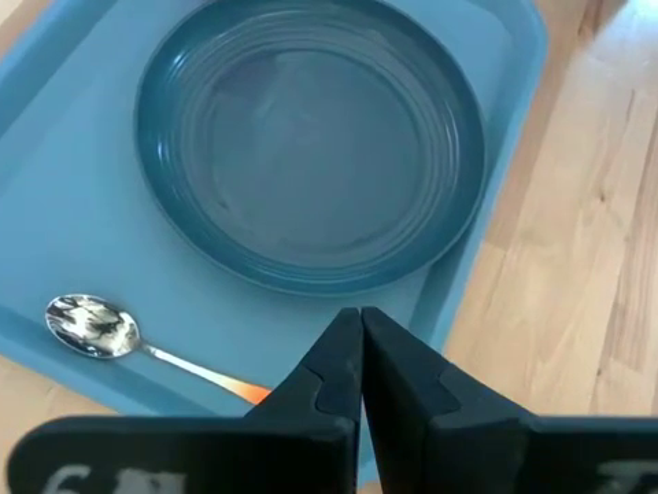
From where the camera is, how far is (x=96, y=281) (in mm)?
280

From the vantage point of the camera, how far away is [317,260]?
1.019ft

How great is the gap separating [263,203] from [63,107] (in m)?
0.158

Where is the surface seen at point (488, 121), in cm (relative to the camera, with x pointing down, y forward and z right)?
(-10.4, 37.3, 13.2)

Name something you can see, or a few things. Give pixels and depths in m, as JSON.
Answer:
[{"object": "spoon", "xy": [91, 327], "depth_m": 0.259}]

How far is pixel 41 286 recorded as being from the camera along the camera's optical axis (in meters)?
0.273

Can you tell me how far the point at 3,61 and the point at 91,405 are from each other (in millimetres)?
234

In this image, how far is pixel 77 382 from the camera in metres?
0.248

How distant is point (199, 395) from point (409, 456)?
0.775ft

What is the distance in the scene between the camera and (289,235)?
1.029ft

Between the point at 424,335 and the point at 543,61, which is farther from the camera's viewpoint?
the point at 543,61

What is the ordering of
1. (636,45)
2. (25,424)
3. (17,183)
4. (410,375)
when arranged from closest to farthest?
(410,375) < (25,424) < (17,183) < (636,45)

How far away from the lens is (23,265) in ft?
0.900

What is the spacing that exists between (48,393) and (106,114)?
19.2 cm

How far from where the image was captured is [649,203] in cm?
38.7

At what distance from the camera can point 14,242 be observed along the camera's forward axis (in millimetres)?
277

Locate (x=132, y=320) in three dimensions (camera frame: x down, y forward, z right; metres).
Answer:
(0.046, 0.273, -0.124)

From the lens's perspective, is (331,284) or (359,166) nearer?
(331,284)
